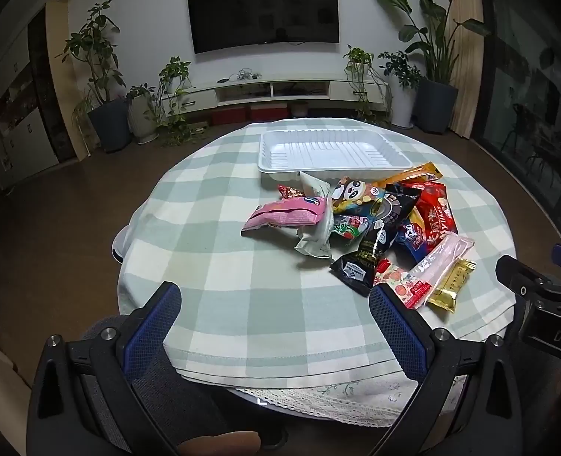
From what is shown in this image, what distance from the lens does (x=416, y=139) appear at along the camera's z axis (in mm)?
1660

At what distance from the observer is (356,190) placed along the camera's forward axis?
0.289 meters

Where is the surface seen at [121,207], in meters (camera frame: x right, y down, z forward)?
(-0.971, -0.118, 1.153)

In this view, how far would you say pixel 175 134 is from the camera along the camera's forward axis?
1699 mm

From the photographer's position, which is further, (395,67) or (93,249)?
(395,67)

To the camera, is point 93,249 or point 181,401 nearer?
point 181,401

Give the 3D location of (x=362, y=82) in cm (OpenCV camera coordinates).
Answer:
(69.5, -120.5, 154.4)

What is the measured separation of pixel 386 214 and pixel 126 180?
1.688m

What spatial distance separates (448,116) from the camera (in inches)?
63.65

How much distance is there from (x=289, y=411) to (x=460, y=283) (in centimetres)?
21.0

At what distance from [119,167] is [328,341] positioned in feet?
6.663

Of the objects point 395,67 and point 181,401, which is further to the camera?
point 395,67

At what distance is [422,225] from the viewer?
0.247 m

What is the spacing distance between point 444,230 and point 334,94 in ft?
5.948

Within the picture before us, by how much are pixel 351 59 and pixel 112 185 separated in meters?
2.165

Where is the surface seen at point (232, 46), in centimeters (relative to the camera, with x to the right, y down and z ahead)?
(-41.6, -159.1, 151.8)

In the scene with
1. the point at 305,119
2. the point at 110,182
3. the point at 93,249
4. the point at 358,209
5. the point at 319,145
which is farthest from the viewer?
the point at 110,182

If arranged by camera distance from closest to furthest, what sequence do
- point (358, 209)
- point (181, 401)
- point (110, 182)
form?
point (181, 401), point (358, 209), point (110, 182)

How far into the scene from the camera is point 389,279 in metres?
0.219

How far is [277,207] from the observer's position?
0.844 ft

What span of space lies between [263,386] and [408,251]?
204 mm

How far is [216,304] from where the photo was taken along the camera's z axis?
21.6 cm

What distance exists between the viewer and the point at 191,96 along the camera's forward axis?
1.572m
